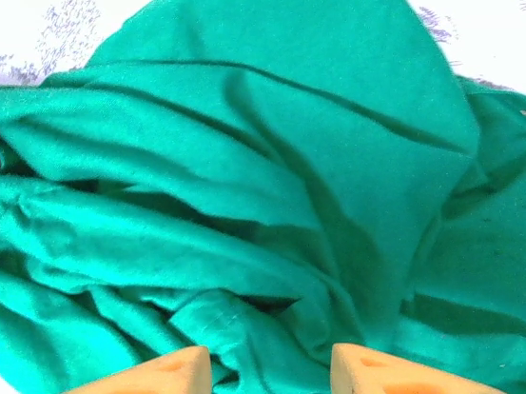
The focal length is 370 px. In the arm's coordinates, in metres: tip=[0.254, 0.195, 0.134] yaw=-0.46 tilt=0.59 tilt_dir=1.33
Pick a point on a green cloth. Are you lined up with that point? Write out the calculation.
Green cloth: at (266, 180)
Spot straight below the gripper: (291, 324)
Gap right in the picture ≈ -0.010 m
Gap up in the picture ≈ 0.064 m
Picture right, in the arm's axes = (cos(yaw), sin(yaw)) = (cos(-0.46), sin(-0.46)) = (0.896, -0.444)
Picture up, in the arm's axes = (-sin(yaw), cos(yaw)) = (0.444, 0.896)
Move = gap right × picture right + gap up × picture up = -0.010 × (0.896, -0.444) + 0.064 × (0.444, 0.896) = (0.019, 0.062) m
New position = tip + move = (0.254, 0.195) + (0.019, 0.062) = (0.273, 0.257) m
Distance to move = √(0.019² + 0.062²) = 0.065 m
Lined up (within 0.02 m)? 0.065 ≥ 0.02, so no
